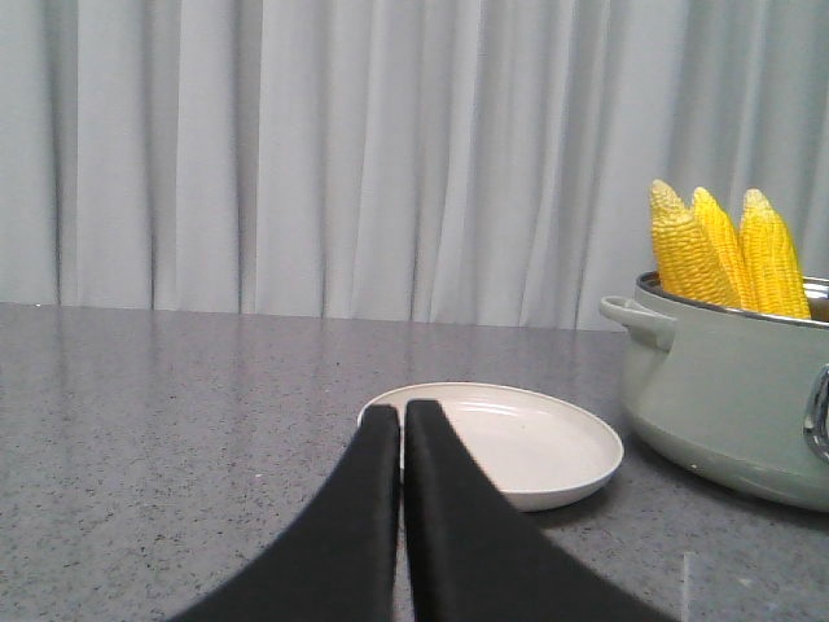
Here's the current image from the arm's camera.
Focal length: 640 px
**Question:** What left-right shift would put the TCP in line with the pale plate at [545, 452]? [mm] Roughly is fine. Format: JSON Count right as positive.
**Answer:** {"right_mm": 116}

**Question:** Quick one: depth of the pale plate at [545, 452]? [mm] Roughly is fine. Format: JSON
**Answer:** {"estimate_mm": 492}

